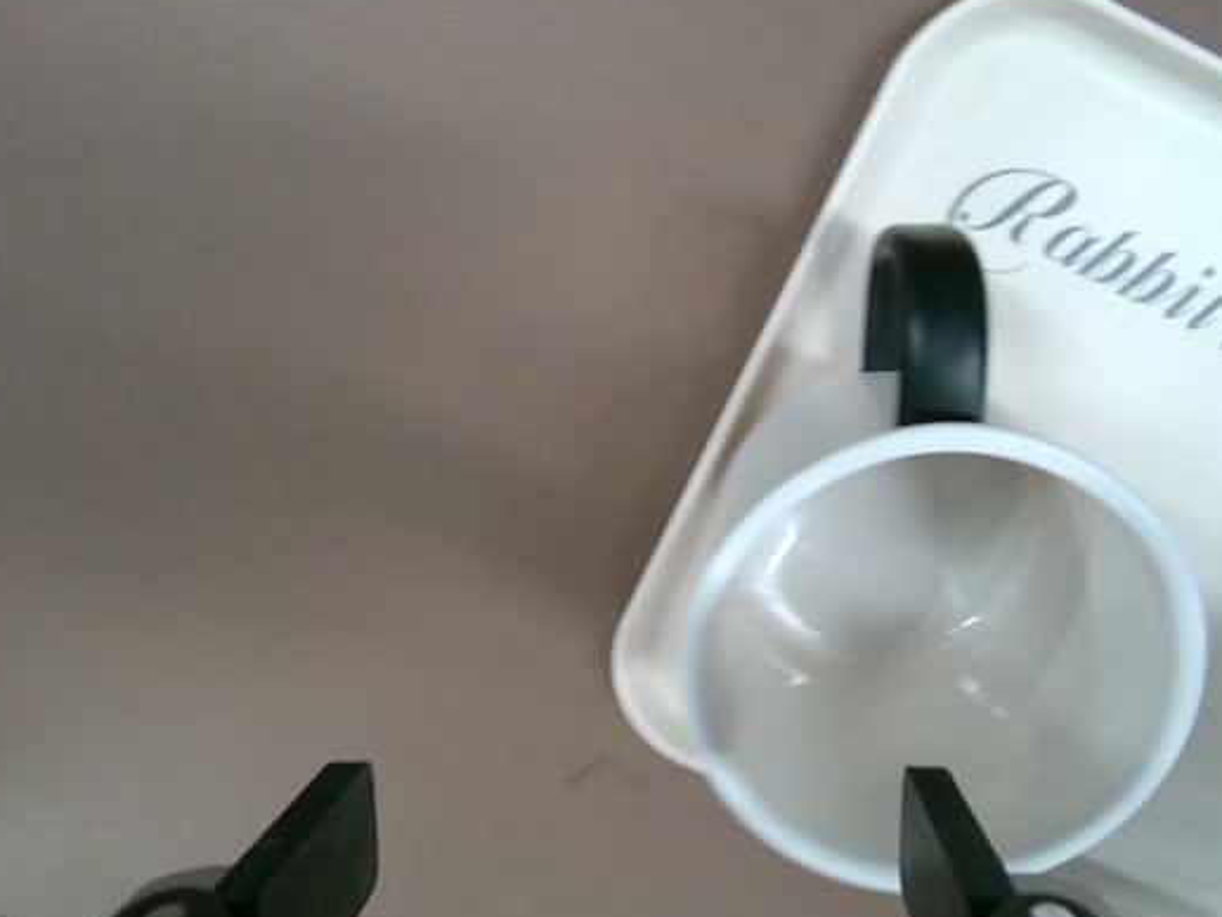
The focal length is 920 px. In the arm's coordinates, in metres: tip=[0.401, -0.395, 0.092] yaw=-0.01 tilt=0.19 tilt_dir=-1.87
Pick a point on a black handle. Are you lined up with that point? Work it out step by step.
Black handle: at (927, 296)
Spot straight below the gripper: (676, 603)
Error right in the picture ≈ 0.052 m
Error up in the picture ≈ 0.090 m
Picture right, in the arm's axes = (cos(yaw), sin(yaw)) = (cos(-0.01), sin(-0.01)) = (1.000, -0.010)
Picture up, in the arm's axes = (-sin(yaw), cos(yaw)) = (0.010, 1.000)
Move = error right · picture right + error up · picture up = 0.052 · (1.000, -0.010) + 0.090 · (0.010, 1.000) = (0.053, 0.089) m
New position = tip + move = (0.401, -0.395) + (0.053, 0.089) = (0.454, -0.306) m
Length of the move = √(0.053² + 0.089²) = 0.104 m
Lined up (within 0.02 m)? 0.104 ≥ 0.02, so no
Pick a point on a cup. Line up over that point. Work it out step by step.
Cup: at (932, 589)
Spot straight below the gripper: (676, 603)
Error right in the picture ≈ 0.071 m
Error up in the picture ≈ 0.005 m
Picture right, in the arm's axes = (cos(yaw), sin(yaw)) = (cos(-0.01), sin(-0.01)) = (1.000, -0.010)
Picture up, in the arm's axes = (-sin(yaw), cos(yaw)) = (0.010, 1.000)
Move = error right · picture right + error up · picture up = 0.071 · (1.000, -0.010) + 0.005 · (0.010, 1.000) = (0.071, 0.004) m
New position = tip + move = (0.401, -0.395) + (0.071, 0.004) = (0.472, -0.391) m
Length of the move = √(0.071² + 0.004²) = 0.071 m
Already lined up (within 0.02 m)? 0.071 ≥ 0.02, so no
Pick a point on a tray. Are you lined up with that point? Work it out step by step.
Tray: at (1216, 261)
Spot straight below the gripper: (676, 603)
Error right in the picture ≈ 0.136 m
Error up in the picture ≈ 0.091 m
Picture right, in the arm's axes = (cos(yaw), sin(yaw)) = (cos(-0.01), sin(-0.01)) = (1.000, -0.010)
Picture up, in the arm's axes = (-sin(yaw), cos(yaw)) = (0.010, 1.000)
Move = error right · picture right + error up · picture up = 0.136 · (1.000, -0.010) + 0.091 · (0.010, 1.000) = (0.137, 0.090) m
New position = tip + move = (0.401, -0.395) + (0.137, 0.090) = (0.538, -0.305) m
Length of the move = √(0.137² + 0.090²) = 0.164 m
Lined up (within 0.02 m)? 0.164 ≥ 0.02, so no
